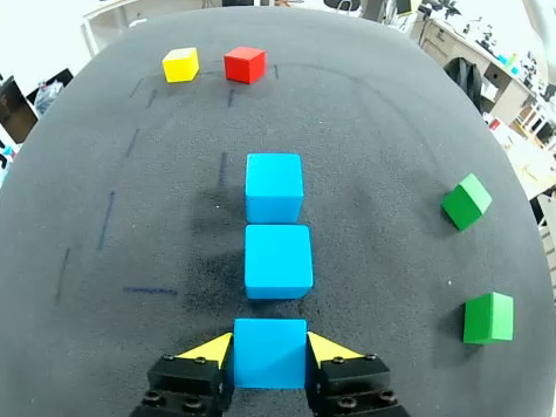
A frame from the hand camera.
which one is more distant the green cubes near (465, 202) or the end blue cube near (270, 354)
Between the green cubes near (465, 202) and the end blue cube near (270, 354), the greater distance from the camera belongs to the green cubes.
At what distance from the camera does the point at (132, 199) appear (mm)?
Measured from the camera, the point at (132, 199) is 153 mm away.
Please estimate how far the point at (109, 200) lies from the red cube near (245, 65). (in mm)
The distance of the point at (109, 200) from the red cube near (245, 65) is about 173 mm.
